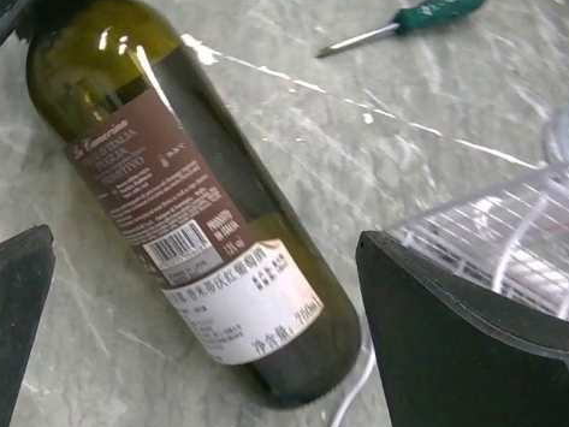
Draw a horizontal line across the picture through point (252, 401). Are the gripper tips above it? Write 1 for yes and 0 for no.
1
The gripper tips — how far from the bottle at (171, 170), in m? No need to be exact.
About 0.07 meters
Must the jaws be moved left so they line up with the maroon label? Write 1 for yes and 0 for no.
1
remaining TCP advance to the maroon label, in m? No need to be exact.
About 0.06 meters
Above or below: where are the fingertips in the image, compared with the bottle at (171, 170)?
Below
